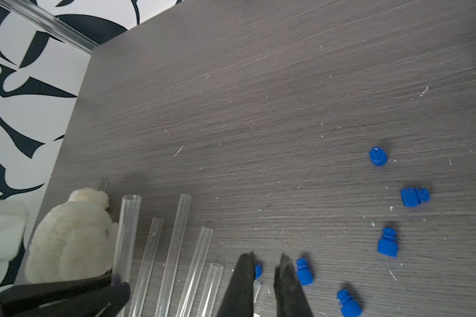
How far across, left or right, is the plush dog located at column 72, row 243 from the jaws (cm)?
Maybe 25.2 centimeters to the left.

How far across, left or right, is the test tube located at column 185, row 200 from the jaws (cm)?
Maybe 13.1 centimeters to the left.

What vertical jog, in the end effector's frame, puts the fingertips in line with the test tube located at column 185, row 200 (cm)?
Move 17.7 centimeters down.

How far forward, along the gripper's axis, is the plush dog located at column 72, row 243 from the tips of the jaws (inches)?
Around 6.2 inches to go.

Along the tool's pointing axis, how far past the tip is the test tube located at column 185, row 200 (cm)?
Roughly 22.4 centimeters.

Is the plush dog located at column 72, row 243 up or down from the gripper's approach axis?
Shift down.

